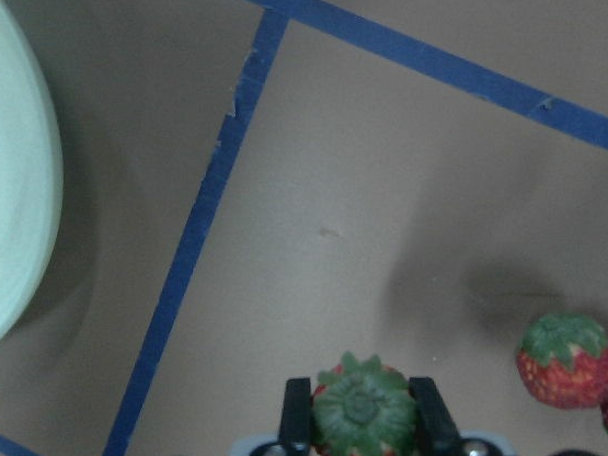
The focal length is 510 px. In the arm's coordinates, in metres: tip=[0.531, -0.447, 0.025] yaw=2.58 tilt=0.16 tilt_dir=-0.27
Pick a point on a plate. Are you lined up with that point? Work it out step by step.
Plate: at (14, 137)
Where the gripper would land: (359, 410)
Gap right in the picture ≈ -0.136 m
Gap up in the picture ≈ 0.089 m
Picture right, in the arm's axes = (cos(yaw), sin(yaw)) = (cos(2.58), sin(2.58)) = (-0.846, 0.533)
Picture up, in the arm's axes = (-sin(yaw), cos(yaw)) = (-0.533, -0.846)
Move = gap right · picture right + gap up · picture up = -0.136 · (-0.846, 0.533) + 0.089 · (-0.533, -0.846) = (0.068, -0.148) m
Target = tip + move = (0.531, -0.447) + (0.068, -0.148) = (0.599, -0.595) m
Distance to move = √(0.068² + (-0.148)²) = 0.163 m
Lined up (within 0.02 m)? 0.163 ≥ 0.02, so no
